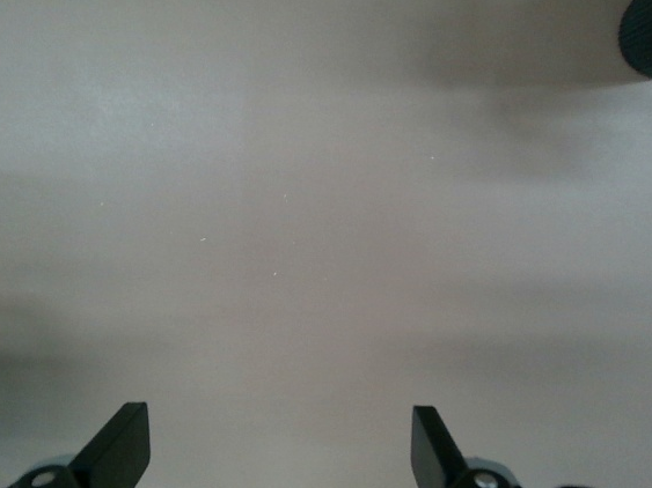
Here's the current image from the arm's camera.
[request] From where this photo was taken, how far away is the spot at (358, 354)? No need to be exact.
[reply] 56 cm.
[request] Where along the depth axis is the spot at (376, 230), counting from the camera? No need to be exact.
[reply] 53 cm.
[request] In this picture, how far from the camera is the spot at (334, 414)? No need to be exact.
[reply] 57 cm.
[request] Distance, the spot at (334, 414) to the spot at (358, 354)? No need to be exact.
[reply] 9 cm.
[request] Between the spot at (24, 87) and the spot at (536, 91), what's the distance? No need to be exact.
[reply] 59 cm.
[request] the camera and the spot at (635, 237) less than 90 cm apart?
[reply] Yes.
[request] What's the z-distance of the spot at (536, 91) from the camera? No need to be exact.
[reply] 50 cm.
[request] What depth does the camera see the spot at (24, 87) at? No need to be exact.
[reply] 52 cm.
